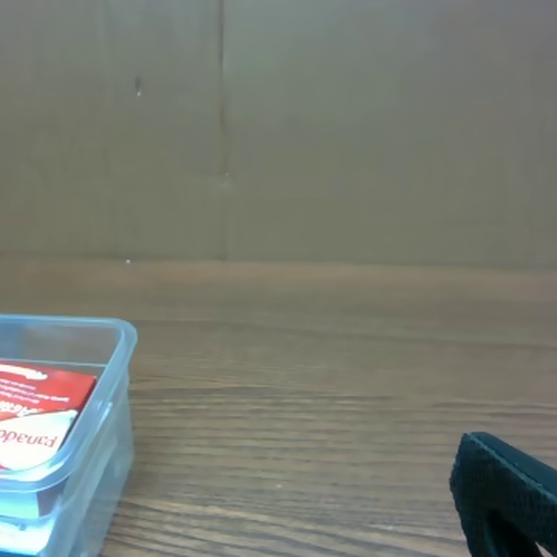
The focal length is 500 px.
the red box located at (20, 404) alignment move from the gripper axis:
left: 11 cm, down: 12 cm
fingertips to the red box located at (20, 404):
23 cm
